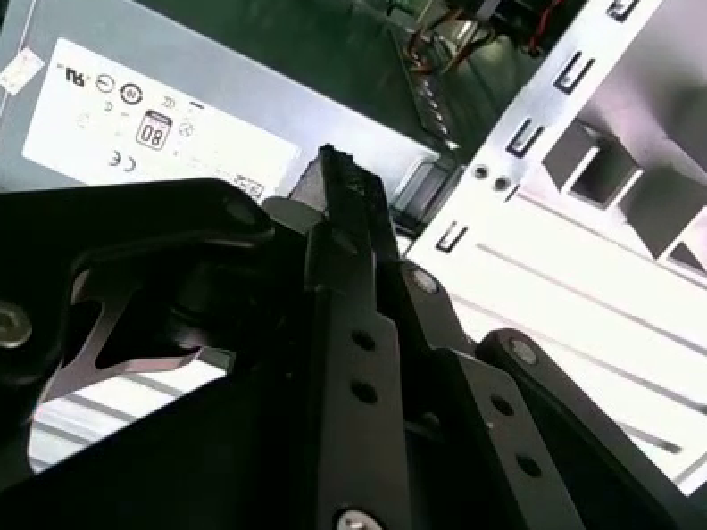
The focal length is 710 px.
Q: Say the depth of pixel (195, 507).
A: 6.8 cm
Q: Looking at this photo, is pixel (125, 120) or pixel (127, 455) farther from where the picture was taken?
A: pixel (125, 120)
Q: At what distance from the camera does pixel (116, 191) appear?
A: 10.1 cm
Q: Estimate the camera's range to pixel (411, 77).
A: 27.0 cm
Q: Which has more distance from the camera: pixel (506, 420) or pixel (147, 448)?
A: pixel (506, 420)
